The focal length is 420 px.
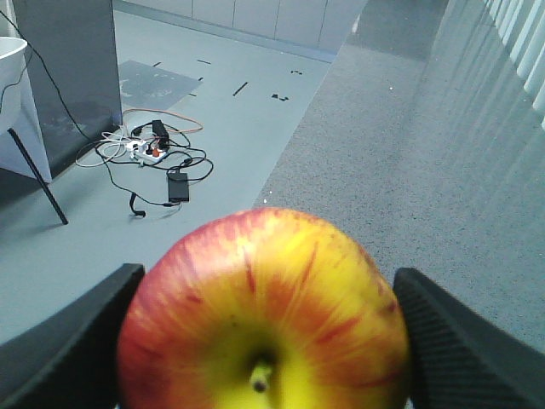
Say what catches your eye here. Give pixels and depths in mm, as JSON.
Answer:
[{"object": "speckled grey counter", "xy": [408, 170], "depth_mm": 962}, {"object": "apple", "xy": [263, 306], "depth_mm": 93}]

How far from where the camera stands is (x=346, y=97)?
4.053 feet

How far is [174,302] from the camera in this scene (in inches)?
3.75

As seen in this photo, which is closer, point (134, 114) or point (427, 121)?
point (427, 121)

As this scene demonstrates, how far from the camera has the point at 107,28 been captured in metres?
2.12

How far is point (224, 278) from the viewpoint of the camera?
9.5 centimetres

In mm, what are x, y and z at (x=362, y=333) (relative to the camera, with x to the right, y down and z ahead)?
(20, 31, 93)

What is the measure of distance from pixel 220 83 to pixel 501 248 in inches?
105.39

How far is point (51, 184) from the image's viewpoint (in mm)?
2060

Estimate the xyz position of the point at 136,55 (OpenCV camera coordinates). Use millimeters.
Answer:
(-1070, -1075, 3380)

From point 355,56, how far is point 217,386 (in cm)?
155.4

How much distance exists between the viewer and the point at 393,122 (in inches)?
45.10

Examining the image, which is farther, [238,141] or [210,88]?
[210,88]

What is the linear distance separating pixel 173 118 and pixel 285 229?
2.71 meters

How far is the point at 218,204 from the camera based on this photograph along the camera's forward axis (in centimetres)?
208.0

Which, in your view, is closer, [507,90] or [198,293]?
[198,293]

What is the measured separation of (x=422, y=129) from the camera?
3.708ft

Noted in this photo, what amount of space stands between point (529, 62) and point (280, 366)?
1770mm
